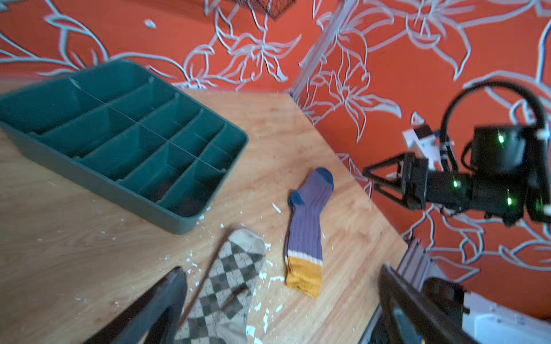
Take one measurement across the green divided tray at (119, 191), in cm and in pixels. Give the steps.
Physical size ≈ 25.0 cm
Edge pixels: (87, 189), (149, 71)
Size in the image = √((149 - 87)² + (189 - 71)²) = 133 px
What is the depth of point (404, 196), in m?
0.372
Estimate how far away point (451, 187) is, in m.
0.307
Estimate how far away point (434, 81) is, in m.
0.554
